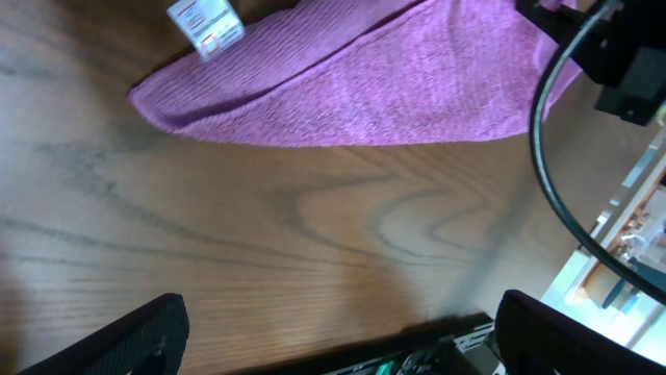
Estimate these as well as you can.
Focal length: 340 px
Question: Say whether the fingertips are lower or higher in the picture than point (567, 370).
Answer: higher

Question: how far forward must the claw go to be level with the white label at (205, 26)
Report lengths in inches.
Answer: around 2.8in

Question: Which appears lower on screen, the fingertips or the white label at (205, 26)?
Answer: the fingertips

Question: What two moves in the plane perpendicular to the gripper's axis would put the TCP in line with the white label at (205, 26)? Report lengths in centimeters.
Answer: 4.9cm left, 7.1cm up

